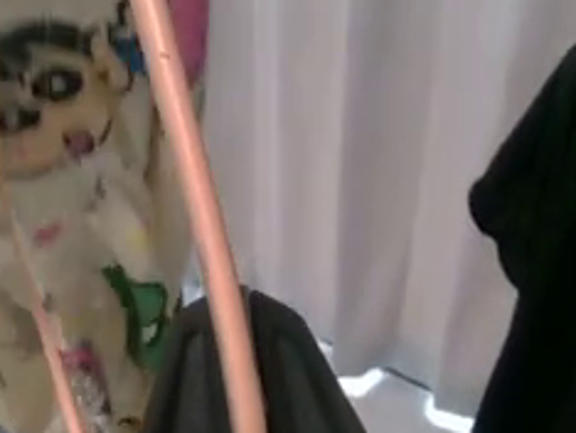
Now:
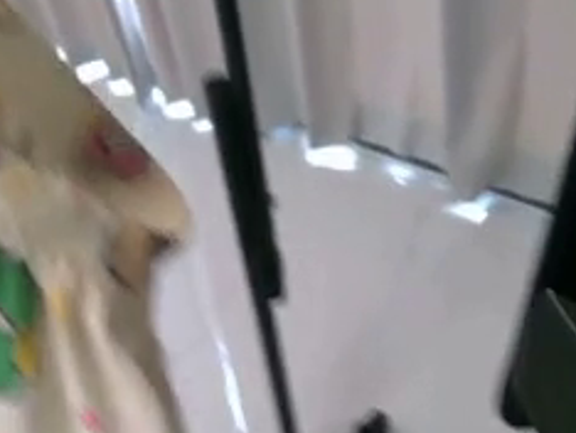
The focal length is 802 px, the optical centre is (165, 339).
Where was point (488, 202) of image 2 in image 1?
[377, 379]
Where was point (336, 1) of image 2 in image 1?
[246, 178]
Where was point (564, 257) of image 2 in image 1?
out of view
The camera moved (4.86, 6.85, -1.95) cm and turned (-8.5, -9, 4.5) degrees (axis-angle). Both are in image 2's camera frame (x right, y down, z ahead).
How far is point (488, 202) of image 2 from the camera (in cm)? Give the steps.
In image 1: (377, 379)
Lens distortion: small
Corrected for the turn = (377, 379) rotated by (8.5, 9, -4.5) degrees = (518, 235)
Shift in y = 235 - 202 = 33 px
Pixels from centre = 235 - 339 = -104 px
Depth = (focal length · move down - pixels from centre · move ahead) / shift = (802 · 6.85 - (-104) · (-1.95)) / 33 = (5493.7 - 202.8) / 33 = 5290.9 / 33 = 160.3 cm
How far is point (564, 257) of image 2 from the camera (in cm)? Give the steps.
In image 1: out of view, so can't triangulate
Estimated depth ≈ 65.4 cm
